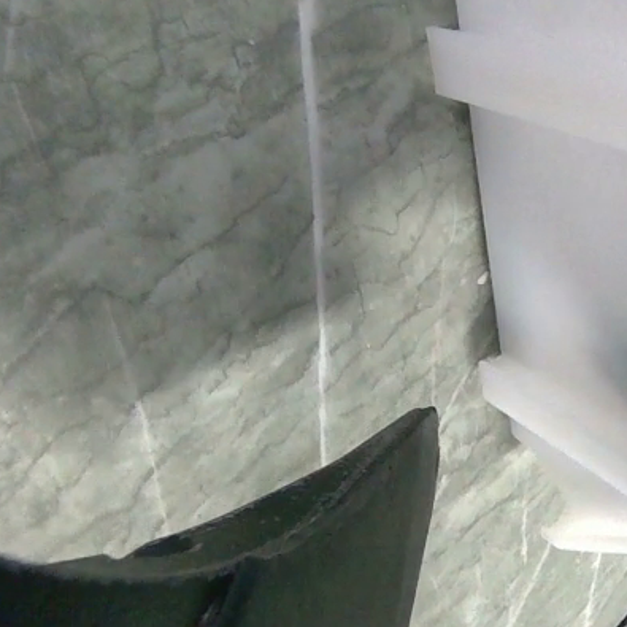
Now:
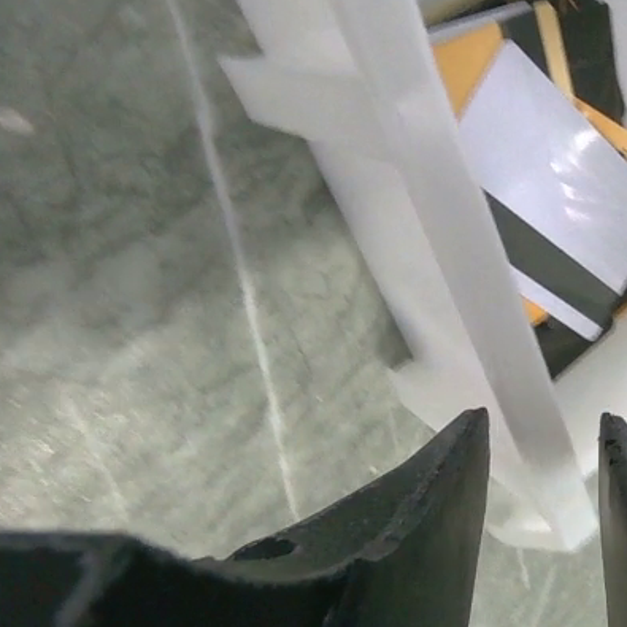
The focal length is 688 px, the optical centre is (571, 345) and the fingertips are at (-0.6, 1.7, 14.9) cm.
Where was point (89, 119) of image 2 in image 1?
out of view
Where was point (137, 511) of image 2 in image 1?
[164, 455]
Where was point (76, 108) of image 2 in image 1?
out of view
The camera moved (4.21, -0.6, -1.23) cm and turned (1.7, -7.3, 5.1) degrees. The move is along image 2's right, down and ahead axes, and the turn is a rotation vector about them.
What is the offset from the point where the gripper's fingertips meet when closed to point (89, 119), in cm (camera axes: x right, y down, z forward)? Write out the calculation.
In image 1: out of view, so can't triangulate
Estimated depth ≈ 13.8 cm
Right of the camera = (x - centre x) · depth / focal length = (89 - 571) · 13.8 / 688 = -9.7 cm
Down from the camera = (y - centre y) · depth / focal length = (119 - 345) · 13.8 / 688 = -4.5 cm
Offset = (right, down, depth) - fingertips = (-9.7, -4.5, 13.8) - (-0.6, 1.7, 14.9) = (-9.1, -6.2, -1.1) cm
Would closing now pinch that exact spot? no
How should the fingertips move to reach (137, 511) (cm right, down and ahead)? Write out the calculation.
In image 1: (164, 455)
Lens distortion: small
Corrected for the turn = (164, 455) rotated by (-1.7, 7.3, -5.1) degrees = (284, 499)
Shift in x = 284 - 137 = 147 px
Pixels from centre = 284 - 571 = -287 px
Depth = (focal length · move right - pixels from centre · move ahead) / shift = (688 · 4.21 - (-287) · (-1.23)) / 147 = (2896.48 - 353.01) / 147 = 2543.47 / 147 = 17.3 cm
Right of the camera ≈ -11.1 cm
Down from the camera ≈ 4.2 cm
Offset = (right, down, depth) - fingertips = (-11.1, 4.2, 17.3) - (-0.6, 1.7, 14.9) = (-10.5, 2.5, 2.4) cm
Would closing now pinch that exact spot? no
